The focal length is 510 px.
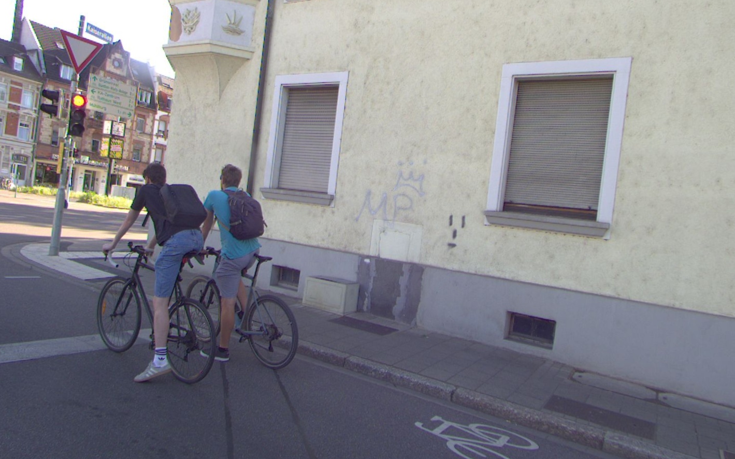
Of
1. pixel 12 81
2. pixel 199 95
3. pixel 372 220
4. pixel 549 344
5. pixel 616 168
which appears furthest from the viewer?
pixel 12 81

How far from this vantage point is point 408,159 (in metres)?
7.49

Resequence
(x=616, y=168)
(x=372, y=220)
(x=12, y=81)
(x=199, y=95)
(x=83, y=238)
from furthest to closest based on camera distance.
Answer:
(x=12, y=81) > (x=83, y=238) > (x=199, y=95) > (x=372, y=220) > (x=616, y=168)

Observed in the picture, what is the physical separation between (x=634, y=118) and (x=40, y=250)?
1120 cm

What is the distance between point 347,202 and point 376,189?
1.79 ft

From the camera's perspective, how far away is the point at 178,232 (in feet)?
14.0

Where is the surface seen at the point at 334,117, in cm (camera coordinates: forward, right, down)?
(839, -54, -179)

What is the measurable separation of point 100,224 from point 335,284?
51.9 ft

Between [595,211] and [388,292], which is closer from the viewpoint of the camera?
[595,211]

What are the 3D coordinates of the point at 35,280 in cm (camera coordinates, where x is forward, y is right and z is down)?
(780, -508, 75)

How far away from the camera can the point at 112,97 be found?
10664 millimetres

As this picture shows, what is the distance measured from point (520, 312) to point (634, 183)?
6.58ft

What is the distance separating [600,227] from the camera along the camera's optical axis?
601 cm

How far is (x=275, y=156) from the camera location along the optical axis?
8855mm

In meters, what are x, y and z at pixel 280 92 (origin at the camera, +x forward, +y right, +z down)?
(8.81, -1.50, -2.28)

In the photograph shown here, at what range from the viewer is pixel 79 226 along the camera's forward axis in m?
17.5

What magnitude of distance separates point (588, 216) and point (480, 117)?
186 cm

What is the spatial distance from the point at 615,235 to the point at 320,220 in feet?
14.1

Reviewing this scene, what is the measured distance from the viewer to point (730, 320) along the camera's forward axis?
5428 mm

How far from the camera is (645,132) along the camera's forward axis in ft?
19.4

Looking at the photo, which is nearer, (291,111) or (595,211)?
(595,211)

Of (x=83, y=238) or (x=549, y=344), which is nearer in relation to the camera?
(x=549, y=344)

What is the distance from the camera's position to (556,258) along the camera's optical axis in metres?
6.40
